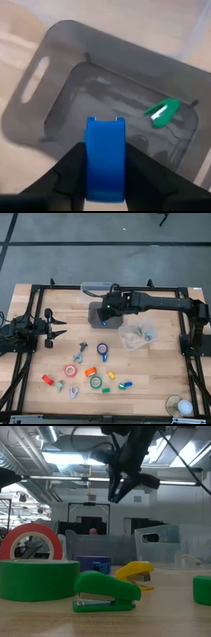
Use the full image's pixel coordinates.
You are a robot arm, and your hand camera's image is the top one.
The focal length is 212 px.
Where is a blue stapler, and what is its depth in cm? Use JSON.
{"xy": [105, 155], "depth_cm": 9.2}
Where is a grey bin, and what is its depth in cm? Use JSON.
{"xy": [53, 45], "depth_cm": 23.2}
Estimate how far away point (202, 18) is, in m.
0.265
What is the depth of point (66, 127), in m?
0.281
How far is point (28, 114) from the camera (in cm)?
24.8
